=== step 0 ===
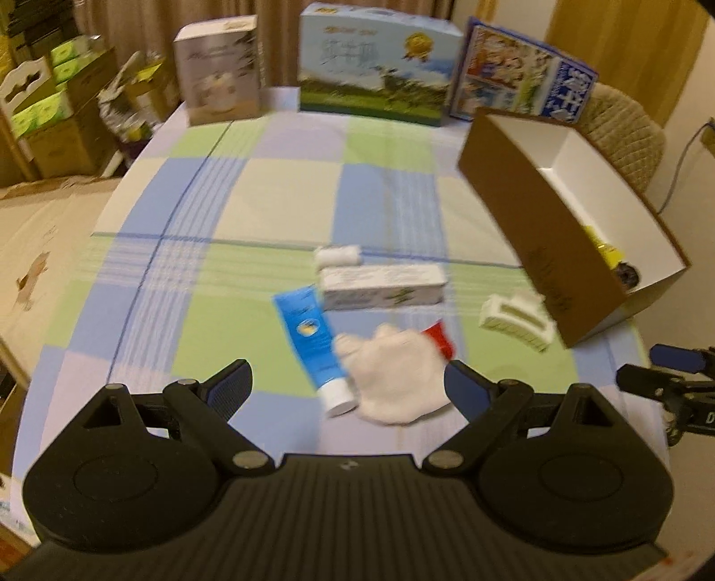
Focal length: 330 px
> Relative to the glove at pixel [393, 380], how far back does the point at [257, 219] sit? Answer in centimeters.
How much farther the point at [257, 219] is than the glove at pixel [393, 380] from the camera: 14.8 cm.
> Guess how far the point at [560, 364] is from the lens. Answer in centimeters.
The image puts the point at [560, 364] at a depth of 31.7 cm.
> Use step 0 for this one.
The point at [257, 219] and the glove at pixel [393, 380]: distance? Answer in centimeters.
The point at [257, 219] and the glove at pixel [393, 380] sit about 26.0 cm from each other.
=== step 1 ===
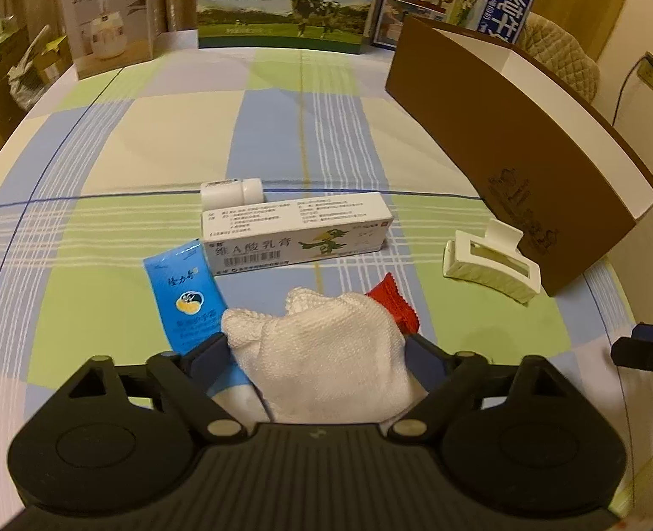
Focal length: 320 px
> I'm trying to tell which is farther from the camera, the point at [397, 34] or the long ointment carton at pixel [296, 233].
Between the point at [397, 34] and the long ointment carton at pixel [296, 233], the one lying at greater depth is the point at [397, 34].
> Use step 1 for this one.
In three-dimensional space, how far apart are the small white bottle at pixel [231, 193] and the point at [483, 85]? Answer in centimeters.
As the crow flies, the small white bottle at pixel [231, 193] to the point at [483, 85] is 24.9 cm.
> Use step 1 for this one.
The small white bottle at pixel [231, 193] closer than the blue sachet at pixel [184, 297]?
nope
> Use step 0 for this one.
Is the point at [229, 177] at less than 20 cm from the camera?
nope
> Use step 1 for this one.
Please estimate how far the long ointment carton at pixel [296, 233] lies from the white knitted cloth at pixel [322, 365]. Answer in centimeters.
The 3D distance between the long ointment carton at pixel [296, 233] and the white knitted cloth at pixel [322, 365] comes to 9.1 cm.
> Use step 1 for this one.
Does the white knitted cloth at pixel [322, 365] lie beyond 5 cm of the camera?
yep
